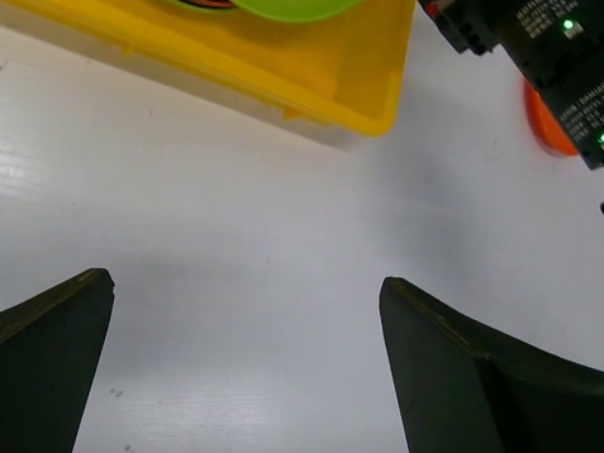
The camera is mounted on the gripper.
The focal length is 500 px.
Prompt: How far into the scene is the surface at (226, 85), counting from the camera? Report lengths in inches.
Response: 13.7

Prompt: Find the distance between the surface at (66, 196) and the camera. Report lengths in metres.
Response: 0.292

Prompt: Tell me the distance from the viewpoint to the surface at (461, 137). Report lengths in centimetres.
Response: 50.5

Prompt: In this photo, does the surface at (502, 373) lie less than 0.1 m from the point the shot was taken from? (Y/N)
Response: Y

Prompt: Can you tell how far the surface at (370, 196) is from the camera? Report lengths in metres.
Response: 0.438

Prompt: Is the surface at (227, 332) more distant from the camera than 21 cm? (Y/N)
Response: Y

